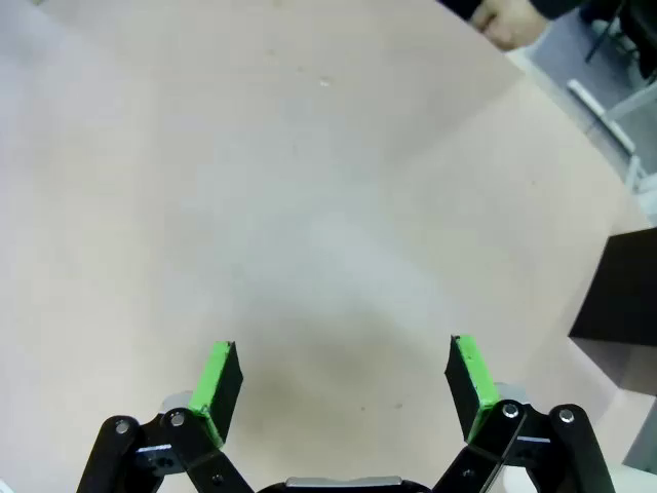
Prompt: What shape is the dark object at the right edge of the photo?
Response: Boxy, with flat sides

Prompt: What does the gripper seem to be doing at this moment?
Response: Hovering open, holding nothing

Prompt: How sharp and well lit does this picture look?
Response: It is brightly lit but somewhat soft and hazy, with little fine detail.

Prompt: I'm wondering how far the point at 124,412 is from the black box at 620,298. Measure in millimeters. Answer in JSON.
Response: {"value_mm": 391}

